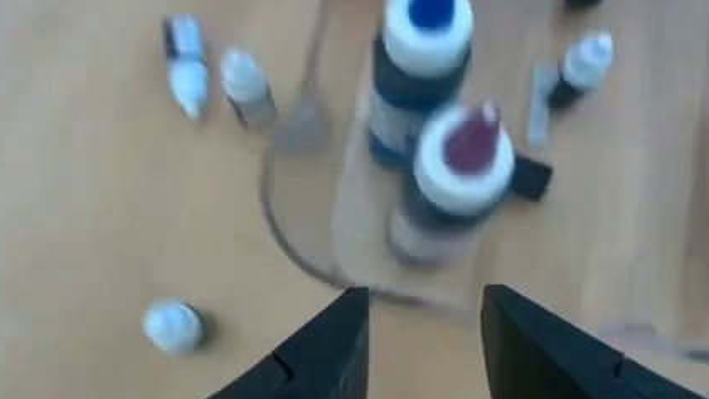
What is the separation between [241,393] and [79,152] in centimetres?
23.7

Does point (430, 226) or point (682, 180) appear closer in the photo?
point (430, 226)

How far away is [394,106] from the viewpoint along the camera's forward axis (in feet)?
0.66

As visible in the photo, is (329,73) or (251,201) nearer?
(251,201)

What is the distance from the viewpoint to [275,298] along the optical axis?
24.5cm

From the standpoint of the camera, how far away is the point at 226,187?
260 millimetres

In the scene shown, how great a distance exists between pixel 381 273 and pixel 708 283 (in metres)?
0.15

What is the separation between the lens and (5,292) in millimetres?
243

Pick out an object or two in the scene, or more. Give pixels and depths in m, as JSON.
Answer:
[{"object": "purple-capped bottle", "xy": [457, 175], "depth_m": 0.155}]

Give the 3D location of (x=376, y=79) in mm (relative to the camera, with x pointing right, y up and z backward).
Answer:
(8, 43, -198)

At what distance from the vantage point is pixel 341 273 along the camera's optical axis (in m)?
0.25

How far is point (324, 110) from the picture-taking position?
0.894 feet

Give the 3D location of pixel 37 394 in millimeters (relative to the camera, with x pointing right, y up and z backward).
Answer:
(-136, -84, -231)

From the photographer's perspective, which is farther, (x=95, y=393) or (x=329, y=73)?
(x=329, y=73)

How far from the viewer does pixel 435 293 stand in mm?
247

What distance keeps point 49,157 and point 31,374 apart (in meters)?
0.10

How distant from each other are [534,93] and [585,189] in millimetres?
55

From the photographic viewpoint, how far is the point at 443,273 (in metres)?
0.25
